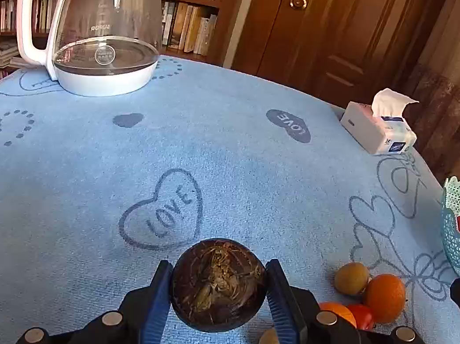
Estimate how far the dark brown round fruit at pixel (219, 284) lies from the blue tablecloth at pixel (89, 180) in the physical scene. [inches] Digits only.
5.9
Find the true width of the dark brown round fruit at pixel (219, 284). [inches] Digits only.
1.5
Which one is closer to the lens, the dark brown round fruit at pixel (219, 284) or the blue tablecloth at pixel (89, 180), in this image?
dark brown round fruit
